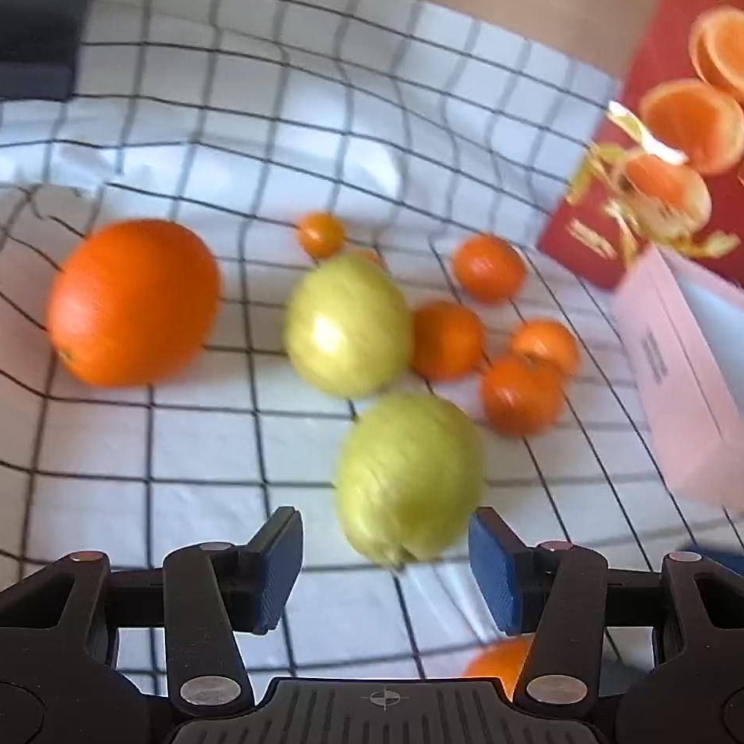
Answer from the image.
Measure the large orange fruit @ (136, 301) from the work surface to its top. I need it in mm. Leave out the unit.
65
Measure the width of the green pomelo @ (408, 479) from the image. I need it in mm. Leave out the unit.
54
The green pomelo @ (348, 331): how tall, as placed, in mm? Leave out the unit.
59
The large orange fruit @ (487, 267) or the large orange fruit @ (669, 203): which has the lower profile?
large orange fruit @ (487, 267)
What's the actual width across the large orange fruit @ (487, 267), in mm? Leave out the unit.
48
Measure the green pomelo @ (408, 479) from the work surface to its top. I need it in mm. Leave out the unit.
56
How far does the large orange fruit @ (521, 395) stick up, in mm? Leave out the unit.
36
